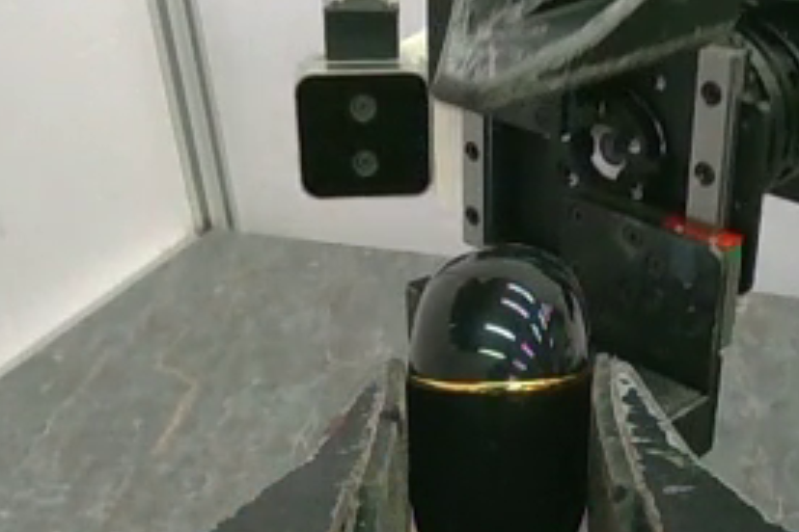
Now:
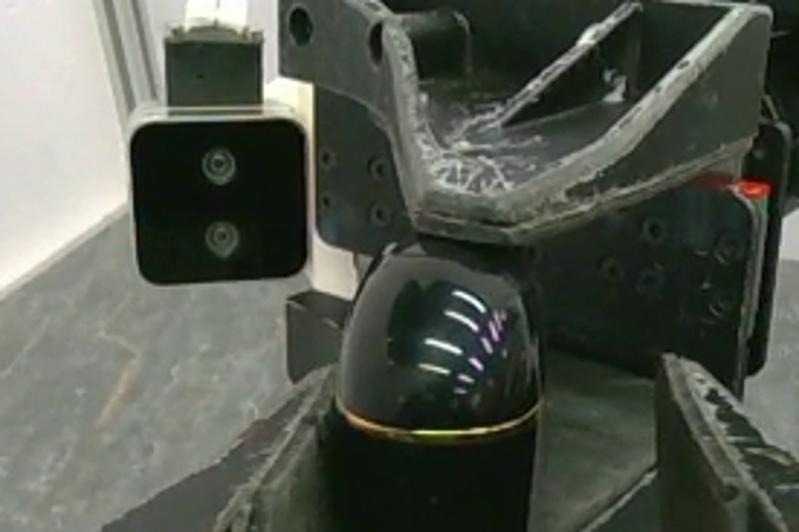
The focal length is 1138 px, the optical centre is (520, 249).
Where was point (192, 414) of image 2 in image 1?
[244, 446]
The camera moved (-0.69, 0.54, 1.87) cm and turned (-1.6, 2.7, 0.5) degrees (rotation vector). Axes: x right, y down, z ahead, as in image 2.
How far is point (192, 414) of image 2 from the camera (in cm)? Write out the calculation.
In image 1: (244, 446)
Lens distortion: small
With the camera's turn undone = (244, 446) rotated by (1.6, -2.7, -0.5) degrees = (190, 418)
Parallax in y = 418 - 414 = 4 px, too small to triangulate
Depth by eye ≈ 66.5 cm
